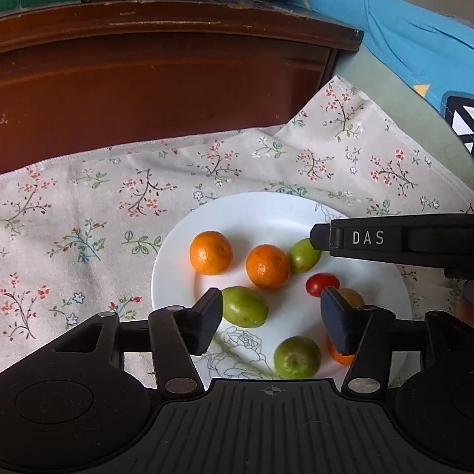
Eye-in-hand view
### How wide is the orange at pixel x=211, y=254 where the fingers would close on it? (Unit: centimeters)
3.1 centimeters or so.

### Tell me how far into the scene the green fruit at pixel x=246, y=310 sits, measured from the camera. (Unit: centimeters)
Close to 19.2 centimeters.

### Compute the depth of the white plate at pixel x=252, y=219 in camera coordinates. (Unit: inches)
That's 10.9 inches.

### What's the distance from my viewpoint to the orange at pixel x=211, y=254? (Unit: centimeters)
I'd say 21.5 centimeters.

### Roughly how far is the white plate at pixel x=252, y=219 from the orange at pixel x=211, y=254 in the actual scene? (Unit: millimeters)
Close to 71 millimeters.

